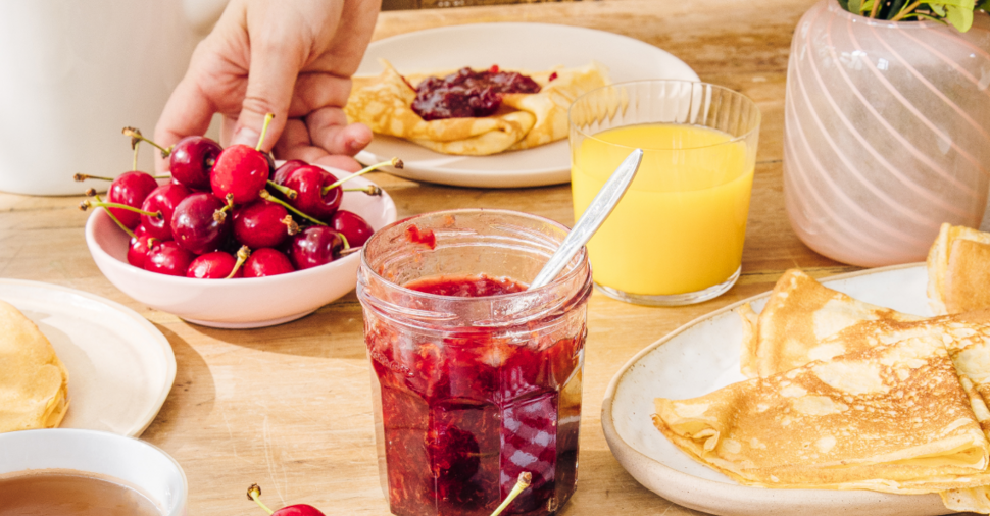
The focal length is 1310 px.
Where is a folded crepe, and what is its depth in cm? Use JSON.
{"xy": [479, 132], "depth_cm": 68.3}
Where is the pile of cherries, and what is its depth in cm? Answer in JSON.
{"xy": [233, 213], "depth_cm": 54.1}
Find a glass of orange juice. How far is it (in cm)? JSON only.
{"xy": [667, 188], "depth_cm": 53.7}
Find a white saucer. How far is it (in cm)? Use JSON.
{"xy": [507, 57], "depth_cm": 82.7}
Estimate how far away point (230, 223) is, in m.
0.537
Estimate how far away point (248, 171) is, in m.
0.526
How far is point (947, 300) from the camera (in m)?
0.518
